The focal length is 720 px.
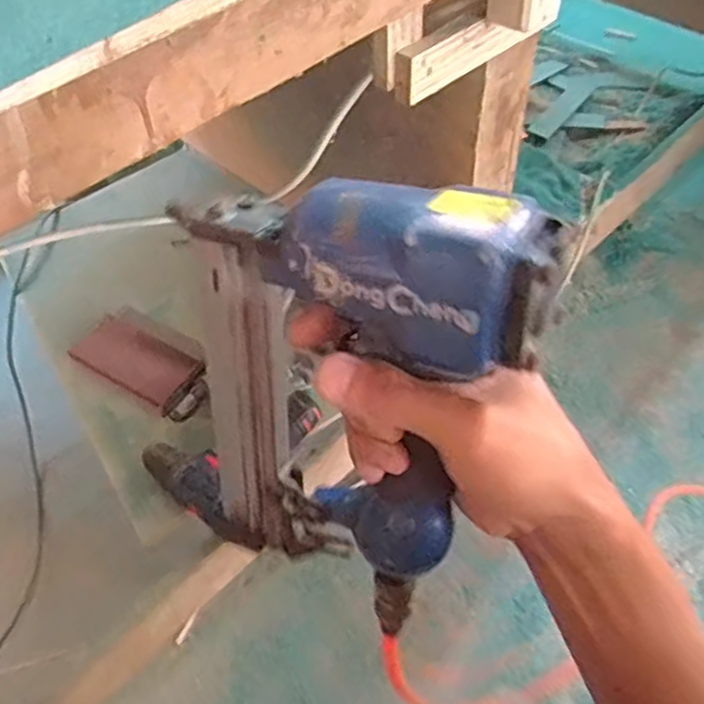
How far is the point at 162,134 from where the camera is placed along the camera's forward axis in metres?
0.443

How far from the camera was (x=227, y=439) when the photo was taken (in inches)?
14.78

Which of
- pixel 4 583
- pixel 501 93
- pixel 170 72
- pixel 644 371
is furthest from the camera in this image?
pixel 644 371

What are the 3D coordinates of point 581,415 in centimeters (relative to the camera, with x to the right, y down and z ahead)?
(35.1, 9.6, 110.5)

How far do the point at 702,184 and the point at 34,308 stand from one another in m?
1.252

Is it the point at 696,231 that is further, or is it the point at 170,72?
the point at 696,231

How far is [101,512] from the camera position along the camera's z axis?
3.410 ft

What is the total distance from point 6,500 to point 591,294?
98.9 cm

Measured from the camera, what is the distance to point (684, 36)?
1.576 metres

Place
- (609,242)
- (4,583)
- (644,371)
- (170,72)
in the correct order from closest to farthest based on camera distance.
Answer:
(170,72) → (4,583) → (644,371) → (609,242)

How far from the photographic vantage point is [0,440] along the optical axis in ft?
3.600

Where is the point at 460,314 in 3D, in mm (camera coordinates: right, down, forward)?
(37, -13, 248)

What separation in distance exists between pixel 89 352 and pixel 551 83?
4.076 feet

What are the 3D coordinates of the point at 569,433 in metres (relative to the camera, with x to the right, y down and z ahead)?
(0.090, 0.033, 0.300)

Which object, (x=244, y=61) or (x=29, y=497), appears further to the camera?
(x=29, y=497)

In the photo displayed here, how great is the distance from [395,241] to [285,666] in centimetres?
78.5

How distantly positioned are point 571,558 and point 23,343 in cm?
99.6

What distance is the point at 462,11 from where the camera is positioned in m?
0.612

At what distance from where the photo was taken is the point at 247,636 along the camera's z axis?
0.927 m

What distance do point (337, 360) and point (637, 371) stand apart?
96.3 cm

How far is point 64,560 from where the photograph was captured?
101.9cm

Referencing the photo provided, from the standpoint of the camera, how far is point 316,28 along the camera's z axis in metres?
0.485

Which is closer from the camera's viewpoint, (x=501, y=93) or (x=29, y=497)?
(x=501, y=93)
